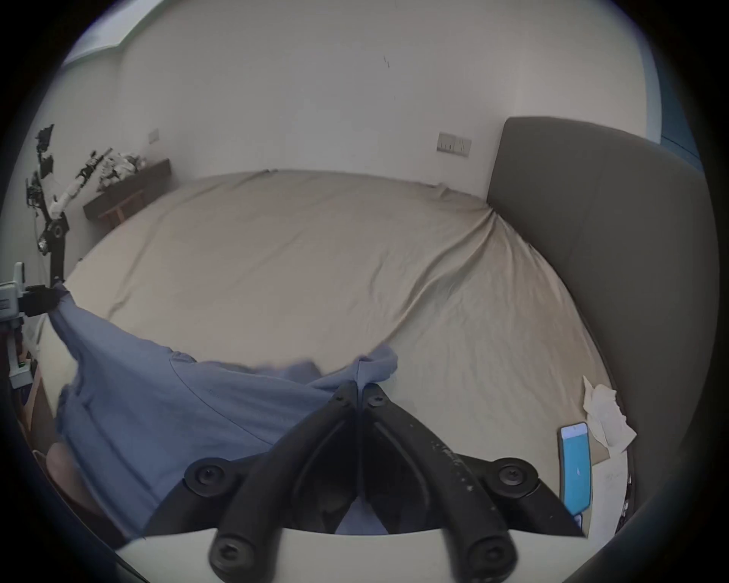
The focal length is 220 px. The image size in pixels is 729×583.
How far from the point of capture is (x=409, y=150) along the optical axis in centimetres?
95.6

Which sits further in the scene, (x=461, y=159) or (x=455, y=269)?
(x=461, y=159)

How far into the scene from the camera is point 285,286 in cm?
38.7

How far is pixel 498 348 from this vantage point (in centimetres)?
31.2

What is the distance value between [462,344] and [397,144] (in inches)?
41.58

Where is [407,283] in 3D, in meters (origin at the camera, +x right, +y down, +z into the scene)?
(0.084, -0.017, 0.416)

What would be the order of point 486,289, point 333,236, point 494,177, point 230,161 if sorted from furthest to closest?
point 230,161
point 494,177
point 333,236
point 486,289

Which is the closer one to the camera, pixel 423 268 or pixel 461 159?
pixel 423 268

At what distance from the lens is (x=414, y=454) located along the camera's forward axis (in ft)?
0.180

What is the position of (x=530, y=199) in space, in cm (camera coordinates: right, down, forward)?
(63.0, -35.1, 61.1)

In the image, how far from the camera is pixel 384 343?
1.018 ft

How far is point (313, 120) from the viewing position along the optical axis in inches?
34.80

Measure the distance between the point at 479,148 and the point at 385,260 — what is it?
3.195ft

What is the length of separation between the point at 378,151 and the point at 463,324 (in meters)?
1.023

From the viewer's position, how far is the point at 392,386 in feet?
0.867

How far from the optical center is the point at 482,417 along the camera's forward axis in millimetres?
229

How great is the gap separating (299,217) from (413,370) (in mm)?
538

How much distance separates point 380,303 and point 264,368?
8.45 inches

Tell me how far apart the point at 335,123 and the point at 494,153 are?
866 millimetres

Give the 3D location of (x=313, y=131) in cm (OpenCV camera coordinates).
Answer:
(-27.3, -86.5, 92.9)

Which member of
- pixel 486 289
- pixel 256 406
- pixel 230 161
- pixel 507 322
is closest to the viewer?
pixel 256 406

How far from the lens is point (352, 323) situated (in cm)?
33.5

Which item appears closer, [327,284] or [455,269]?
[327,284]
